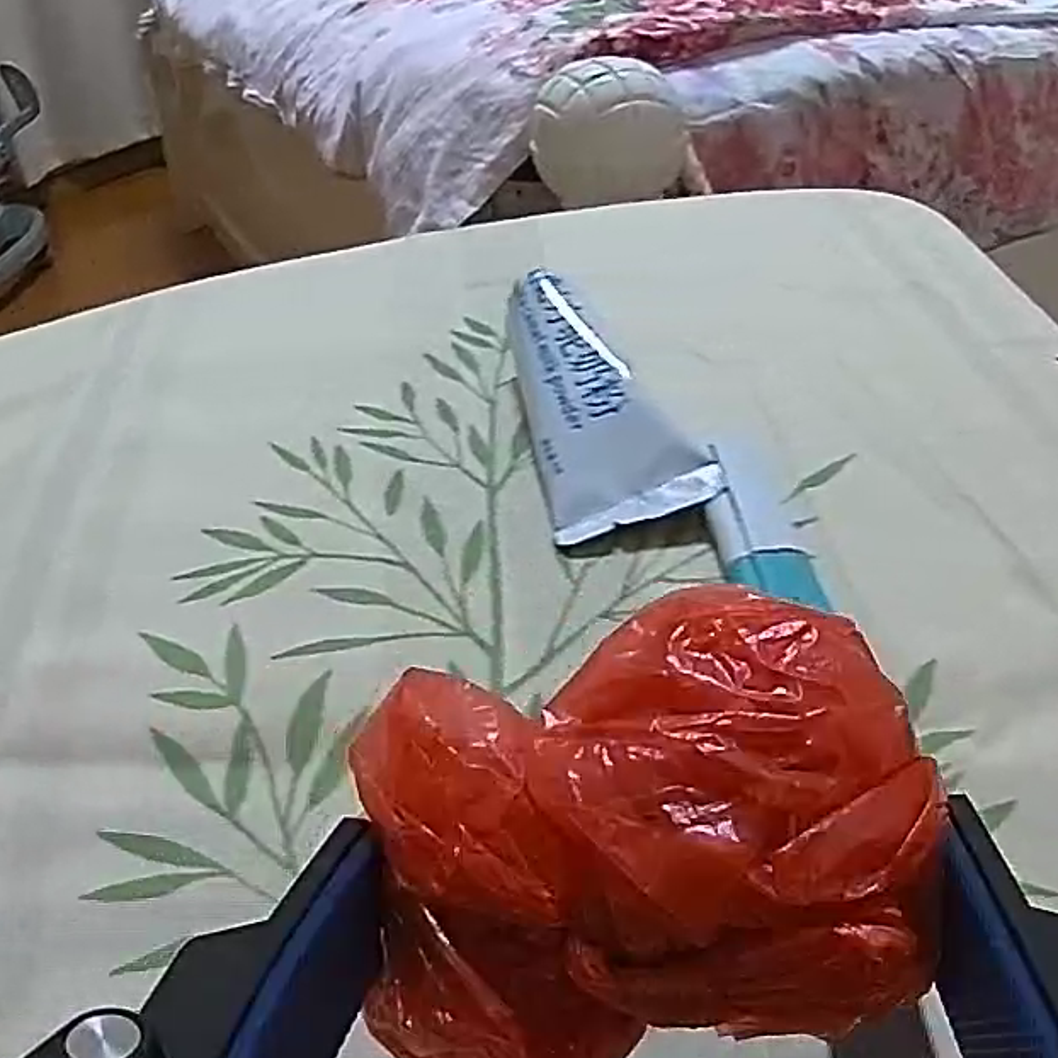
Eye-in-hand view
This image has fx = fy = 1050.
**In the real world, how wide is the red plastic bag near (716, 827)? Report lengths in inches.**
That'd be about 1.5 in.

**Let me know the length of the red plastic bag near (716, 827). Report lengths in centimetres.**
My estimate is 5.9 cm.

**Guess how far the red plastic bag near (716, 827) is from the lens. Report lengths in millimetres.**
I'd say 96 mm.

